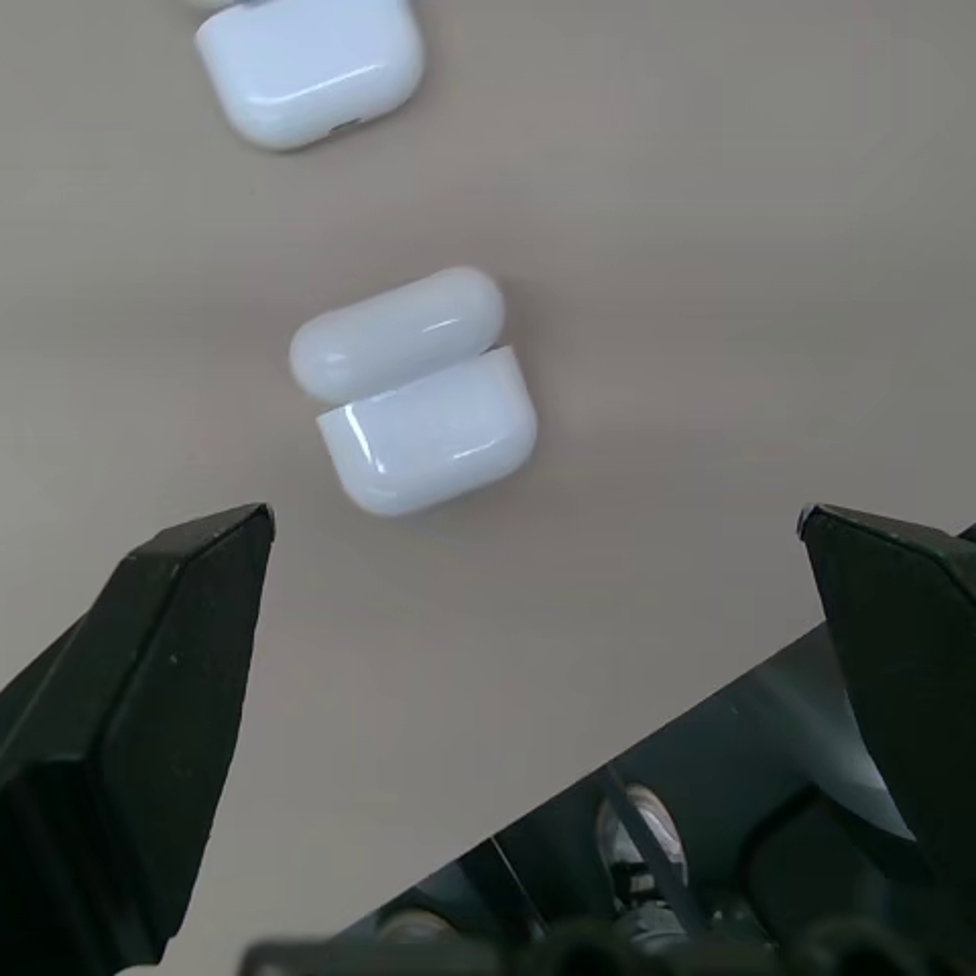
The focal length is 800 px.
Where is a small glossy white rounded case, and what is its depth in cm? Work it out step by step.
Position in the image: (436, 425)
Edges: (383, 293), (455, 494)
Size in pixels = sqrt((455 - 383)**2 + (494 - 293)**2) = 214 px
Actual size ~ 4.8 cm
Depth = focal length * actual size / size in pixels = 800 * 4.8 / 214 = 17.9 cm
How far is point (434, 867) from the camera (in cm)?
19.9
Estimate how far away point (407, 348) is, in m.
0.172
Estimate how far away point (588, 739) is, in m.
0.205
